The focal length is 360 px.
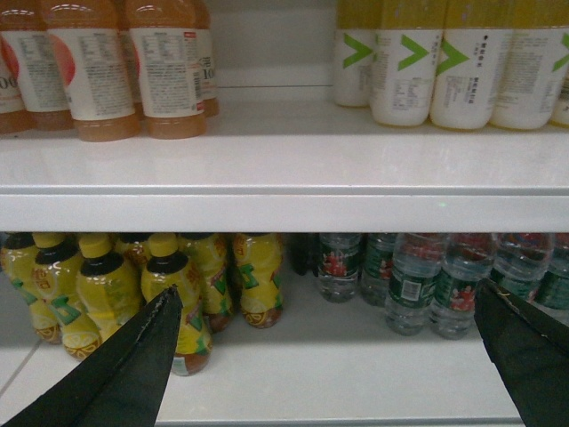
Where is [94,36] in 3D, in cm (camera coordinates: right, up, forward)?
(-18.1, 17.2, 32.7)

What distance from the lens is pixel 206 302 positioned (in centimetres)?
49.7

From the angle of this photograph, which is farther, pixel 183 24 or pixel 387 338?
pixel 387 338

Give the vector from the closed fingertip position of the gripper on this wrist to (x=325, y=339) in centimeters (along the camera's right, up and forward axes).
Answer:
(4.2, -15.1, 42.5)

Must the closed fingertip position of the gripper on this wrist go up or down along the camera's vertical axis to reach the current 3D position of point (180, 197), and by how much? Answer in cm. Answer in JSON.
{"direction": "up", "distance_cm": 4.1}

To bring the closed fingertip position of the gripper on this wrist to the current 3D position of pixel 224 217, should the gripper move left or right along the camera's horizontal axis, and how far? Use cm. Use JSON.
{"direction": "left", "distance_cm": 5.9}

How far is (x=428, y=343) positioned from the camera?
0.51m

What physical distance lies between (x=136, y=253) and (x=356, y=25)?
0.40 meters

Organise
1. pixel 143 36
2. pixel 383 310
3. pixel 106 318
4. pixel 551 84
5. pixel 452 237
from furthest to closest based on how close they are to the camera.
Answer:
1. pixel 383 310
2. pixel 452 237
3. pixel 106 318
4. pixel 551 84
5. pixel 143 36

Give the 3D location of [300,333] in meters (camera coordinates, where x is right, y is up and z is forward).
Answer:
(0.014, -0.168, 0.535)

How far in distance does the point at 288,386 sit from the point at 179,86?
0.38m

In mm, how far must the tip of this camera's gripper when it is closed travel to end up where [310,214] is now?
168

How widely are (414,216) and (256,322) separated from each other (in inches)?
13.15

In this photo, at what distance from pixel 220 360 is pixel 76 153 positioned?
1.048 ft

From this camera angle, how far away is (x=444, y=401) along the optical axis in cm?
43.9

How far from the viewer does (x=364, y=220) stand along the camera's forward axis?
266mm

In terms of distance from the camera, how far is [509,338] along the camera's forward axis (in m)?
0.09

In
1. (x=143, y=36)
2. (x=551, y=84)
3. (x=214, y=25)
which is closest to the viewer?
(x=143, y=36)

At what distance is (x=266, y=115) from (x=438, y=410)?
0.43 m

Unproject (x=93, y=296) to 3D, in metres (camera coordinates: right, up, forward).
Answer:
(-0.220, -0.084, 0.396)

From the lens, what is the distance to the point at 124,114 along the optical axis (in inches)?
14.51

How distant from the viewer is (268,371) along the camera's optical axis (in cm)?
47.9

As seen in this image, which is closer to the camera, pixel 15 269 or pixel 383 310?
pixel 15 269

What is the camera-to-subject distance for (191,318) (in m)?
0.43

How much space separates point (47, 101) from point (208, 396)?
397mm

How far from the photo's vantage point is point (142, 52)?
0.33 m

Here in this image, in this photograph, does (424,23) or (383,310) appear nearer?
(424,23)
